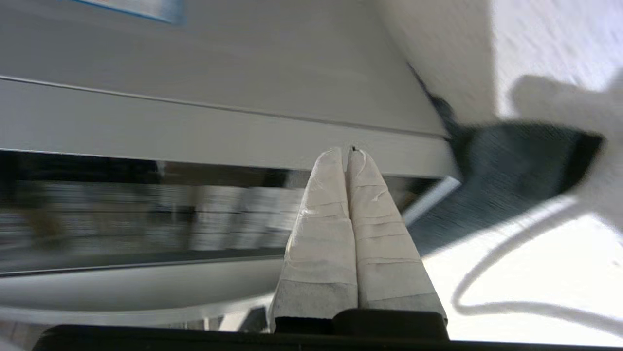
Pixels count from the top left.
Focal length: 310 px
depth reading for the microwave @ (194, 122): 12.2 centimeters
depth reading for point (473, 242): 18.3 centimeters
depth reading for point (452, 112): 19.2 centimeters
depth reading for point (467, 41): 18.3 centimeters
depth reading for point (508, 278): 16.3 centimeters
